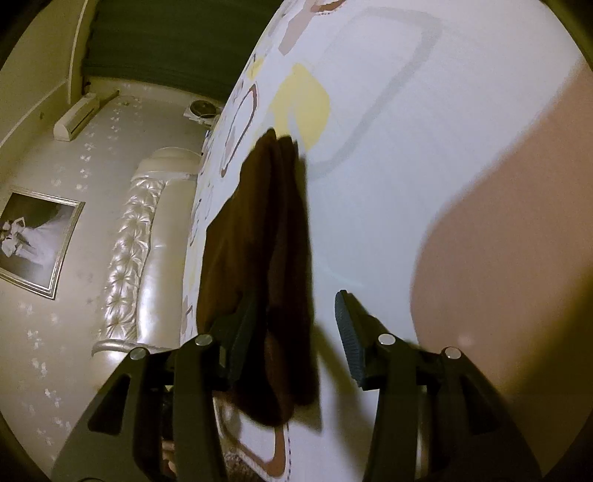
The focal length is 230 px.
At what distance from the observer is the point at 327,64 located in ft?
0.54

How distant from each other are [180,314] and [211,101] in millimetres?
2511

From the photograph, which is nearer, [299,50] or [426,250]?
[426,250]

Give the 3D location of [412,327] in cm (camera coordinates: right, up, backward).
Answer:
(4.2, -3.2, -7.2)

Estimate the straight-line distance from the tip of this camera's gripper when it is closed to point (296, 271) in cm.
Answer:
2.5

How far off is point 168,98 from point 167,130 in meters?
0.73

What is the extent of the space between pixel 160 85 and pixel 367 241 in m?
3.29

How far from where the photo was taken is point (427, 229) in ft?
0.24

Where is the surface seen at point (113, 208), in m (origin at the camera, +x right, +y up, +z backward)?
(-1.484, 0.261, -1.389)

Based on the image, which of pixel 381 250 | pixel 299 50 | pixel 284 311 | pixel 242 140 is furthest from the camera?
pixel 242 140

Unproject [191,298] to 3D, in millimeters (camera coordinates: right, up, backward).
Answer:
(-373, -205, -726)

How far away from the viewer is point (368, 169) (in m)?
0.11

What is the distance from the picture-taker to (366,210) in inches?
4.15

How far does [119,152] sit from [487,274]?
252.4 cm

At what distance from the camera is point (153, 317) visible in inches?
38.68

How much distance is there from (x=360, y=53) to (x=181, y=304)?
1.25 metres

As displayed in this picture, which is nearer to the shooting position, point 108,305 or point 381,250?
point 381,250

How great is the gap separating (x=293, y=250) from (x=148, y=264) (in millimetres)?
1302

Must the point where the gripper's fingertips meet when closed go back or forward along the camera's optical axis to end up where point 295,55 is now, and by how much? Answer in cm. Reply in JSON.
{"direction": "forward", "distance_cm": 12.4}

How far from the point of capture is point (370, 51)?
11.4cm

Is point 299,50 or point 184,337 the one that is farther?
point 184,337

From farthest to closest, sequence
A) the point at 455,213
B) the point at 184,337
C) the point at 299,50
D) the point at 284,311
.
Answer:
the point at 184,337 > the point at 299,50 > the point at 284,311 > the point at 455,213

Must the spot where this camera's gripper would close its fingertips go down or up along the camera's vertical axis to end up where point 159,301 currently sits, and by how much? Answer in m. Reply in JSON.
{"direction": "down", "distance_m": 0.292}

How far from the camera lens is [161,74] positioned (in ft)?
6.15

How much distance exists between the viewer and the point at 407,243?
0.08m

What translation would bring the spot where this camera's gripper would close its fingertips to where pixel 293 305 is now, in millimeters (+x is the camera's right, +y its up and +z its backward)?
(-4, -5, -12)

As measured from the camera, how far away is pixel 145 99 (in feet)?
6.76
